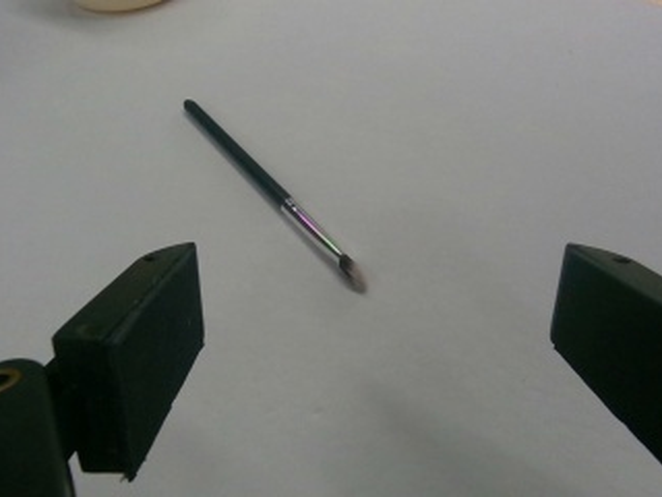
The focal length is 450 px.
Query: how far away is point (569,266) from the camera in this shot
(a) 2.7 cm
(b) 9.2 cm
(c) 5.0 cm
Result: b
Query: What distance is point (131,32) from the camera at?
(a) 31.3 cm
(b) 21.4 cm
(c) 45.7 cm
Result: a
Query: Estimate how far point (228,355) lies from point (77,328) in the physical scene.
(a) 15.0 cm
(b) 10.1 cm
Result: b
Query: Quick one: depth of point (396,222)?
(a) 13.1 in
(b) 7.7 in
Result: b
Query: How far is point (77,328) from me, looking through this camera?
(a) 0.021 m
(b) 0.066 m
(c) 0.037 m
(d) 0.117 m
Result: b
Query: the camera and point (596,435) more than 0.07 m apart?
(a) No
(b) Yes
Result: b
